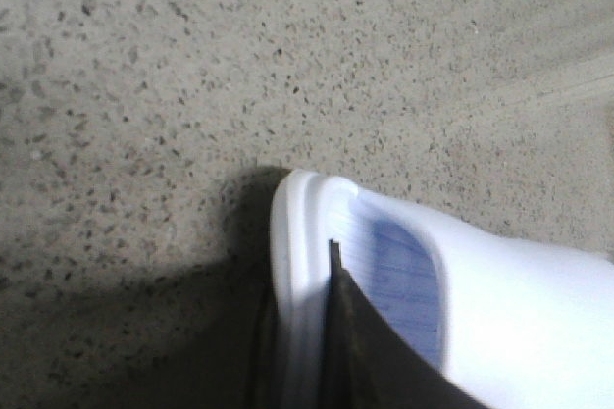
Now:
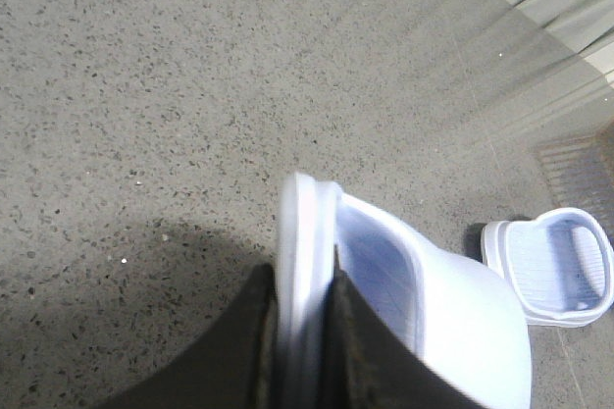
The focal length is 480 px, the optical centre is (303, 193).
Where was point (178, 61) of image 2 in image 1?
[379, 55]
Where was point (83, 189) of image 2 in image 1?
hidden
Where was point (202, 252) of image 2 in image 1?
hidden
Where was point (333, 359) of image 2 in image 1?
on the gripper
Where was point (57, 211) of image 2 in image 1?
hidden
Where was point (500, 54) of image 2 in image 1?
out of view
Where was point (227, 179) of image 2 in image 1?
hidden
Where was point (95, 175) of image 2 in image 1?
hidden
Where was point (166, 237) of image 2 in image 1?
hidden
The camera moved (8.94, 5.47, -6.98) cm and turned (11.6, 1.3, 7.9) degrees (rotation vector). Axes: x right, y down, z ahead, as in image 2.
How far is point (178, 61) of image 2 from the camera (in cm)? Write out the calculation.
Match in image 1: (379, 55)
Lens distortion: small
Without the rotation = (379, 55) rotated by (-11.6, -1.3, -7.9) degrees = (353, 148)
Disparity in x = 353 - 178 = 175 px
Pixels from centre = 353 - 303 = 50 px
Depth = (focal length * move right - pixels from centre * move ahead) / disparity = (480 * 8.94 - 50 * (-6.98)) / 175 = (4291.2 - (-349)) / 175 = 4640.2 / 175 = 26.5 cm
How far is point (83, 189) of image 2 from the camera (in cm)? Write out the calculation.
Match in image 1: hidden, so can't triangulate
Estimated depth ≈ 20.2 cm
